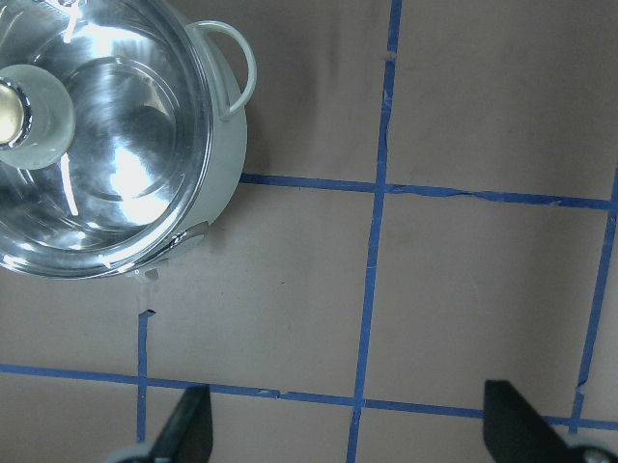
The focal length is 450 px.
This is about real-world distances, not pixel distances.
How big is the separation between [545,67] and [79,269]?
46.0 centimetres

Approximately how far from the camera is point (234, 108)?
34.1 centimetres

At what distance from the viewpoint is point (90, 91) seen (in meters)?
0.423

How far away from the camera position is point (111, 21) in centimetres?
39.1

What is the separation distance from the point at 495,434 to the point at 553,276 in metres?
0.384

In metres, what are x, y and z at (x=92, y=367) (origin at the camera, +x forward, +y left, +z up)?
(0.512, 0.250, -0.155)

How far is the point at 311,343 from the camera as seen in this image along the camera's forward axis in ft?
1.615

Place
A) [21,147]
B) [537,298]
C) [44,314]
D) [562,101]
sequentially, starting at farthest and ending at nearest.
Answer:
[44,314] → [537,298] → [562,101] → [21,147]

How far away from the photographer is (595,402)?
0.483 meters

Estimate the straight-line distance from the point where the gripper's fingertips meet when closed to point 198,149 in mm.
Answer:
235

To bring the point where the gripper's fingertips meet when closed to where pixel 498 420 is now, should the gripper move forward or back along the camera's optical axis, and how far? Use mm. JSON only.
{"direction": "back", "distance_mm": 26}

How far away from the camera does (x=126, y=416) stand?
0.519 m

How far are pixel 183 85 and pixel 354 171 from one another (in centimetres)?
19.3

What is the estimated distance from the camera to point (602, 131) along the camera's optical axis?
441mm

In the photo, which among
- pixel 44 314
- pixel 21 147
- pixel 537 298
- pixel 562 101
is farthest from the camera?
pixel 44 314

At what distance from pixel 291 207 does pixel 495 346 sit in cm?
26.5

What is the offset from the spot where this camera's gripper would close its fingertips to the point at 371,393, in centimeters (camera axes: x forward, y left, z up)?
(33.7, -5.5, -12.1)

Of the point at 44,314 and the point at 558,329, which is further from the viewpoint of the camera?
the point at 44,314

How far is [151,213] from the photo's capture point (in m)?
0.423

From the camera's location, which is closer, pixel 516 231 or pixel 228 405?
pixel 516 231

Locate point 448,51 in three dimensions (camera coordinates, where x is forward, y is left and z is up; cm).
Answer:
(43.9, -13.4, 17.6)

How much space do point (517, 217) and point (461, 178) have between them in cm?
7.0

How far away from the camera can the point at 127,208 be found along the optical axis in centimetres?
43.1

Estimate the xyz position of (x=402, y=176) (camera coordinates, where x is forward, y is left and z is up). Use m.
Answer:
(0.460, -0.093, 0.057)

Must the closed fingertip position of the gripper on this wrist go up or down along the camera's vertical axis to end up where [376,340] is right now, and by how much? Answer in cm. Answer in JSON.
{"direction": "down", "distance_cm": 6.0}

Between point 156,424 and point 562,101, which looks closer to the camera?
point 562,101

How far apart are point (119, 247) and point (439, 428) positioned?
1.270 ft
